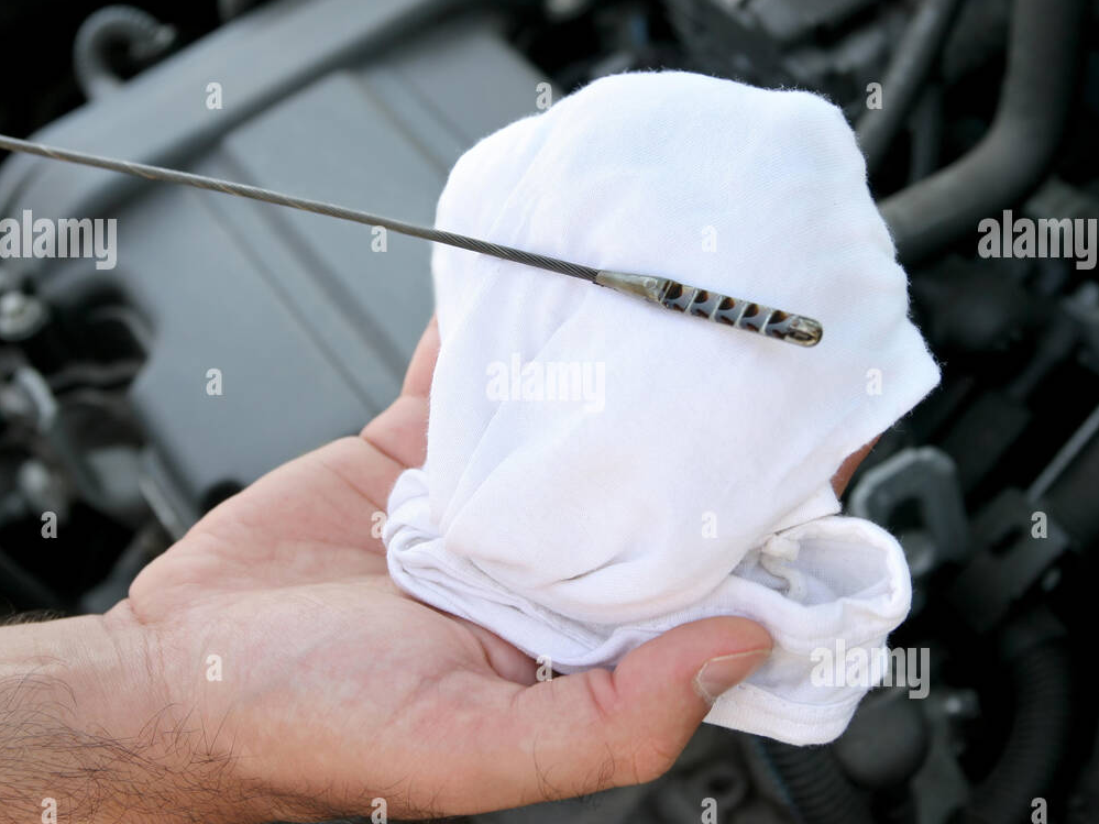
Camera-wise, the wrinkled cloth or the black plastic engine cover at (257, 262), which is closer?
=> The wrinkled cloth
The spot at (699, 592) or the spot at (100, 196), farther from camera?
=> The spot at (100, 196)
Along the viewing direction, how far away is the spot at (410, 714)?
=> 39.6 centimeters
How far off is the spot at (120, 758) from whoever took this picture?
=> 41.2 centimeters
What is the direct line distance between the wrinkled cloth at (663, 404) and the black plastic engine cover at (257, 262)?
=> 26.9 centimeters
Please compute the straight-line distance between the spot at (699, 592) and the spot at (120, 758).
=> 16.8 centimeters
